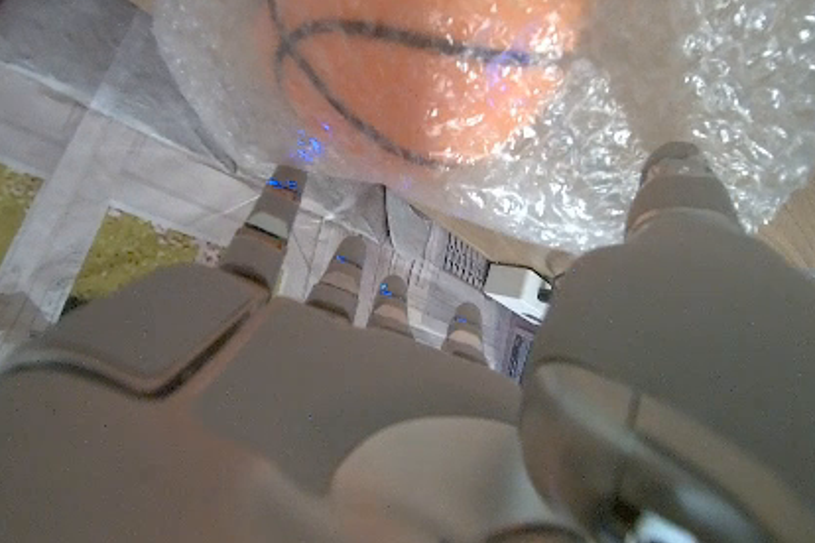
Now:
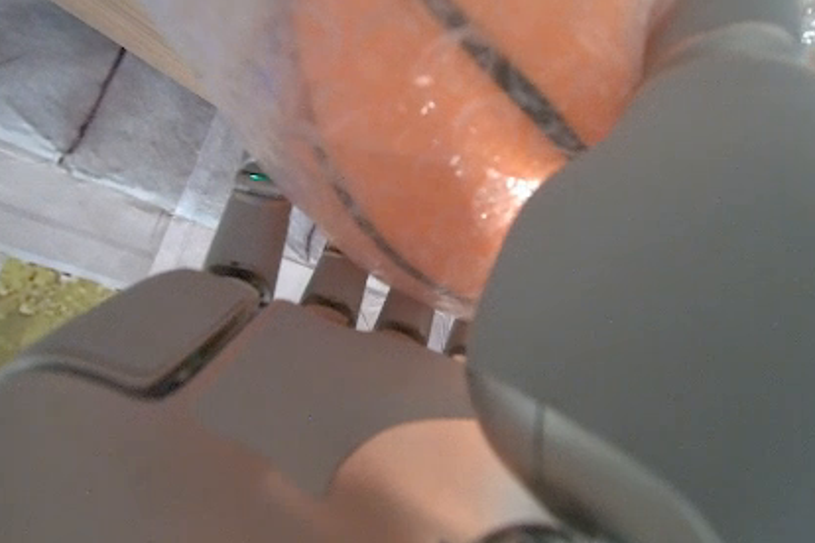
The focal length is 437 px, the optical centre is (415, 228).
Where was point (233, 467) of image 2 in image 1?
moved
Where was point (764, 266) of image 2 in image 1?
out of view
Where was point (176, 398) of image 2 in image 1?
on the gripper
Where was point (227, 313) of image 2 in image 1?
on the gripper
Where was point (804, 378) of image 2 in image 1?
out of view
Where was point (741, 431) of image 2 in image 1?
out of view
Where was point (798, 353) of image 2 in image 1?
out of view
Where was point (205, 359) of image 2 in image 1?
on the gripper
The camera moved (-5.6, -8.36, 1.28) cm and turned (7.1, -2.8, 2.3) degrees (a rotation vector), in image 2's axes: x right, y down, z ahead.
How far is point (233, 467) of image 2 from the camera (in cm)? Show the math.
Match in image 1: it moved, so can't triangulate
Depth by eye ≈ 4.9 cm
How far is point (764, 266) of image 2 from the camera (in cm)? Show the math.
Match in image 1: out of view, so can't triangulate
Depth by eye ≈ 4.3 cm
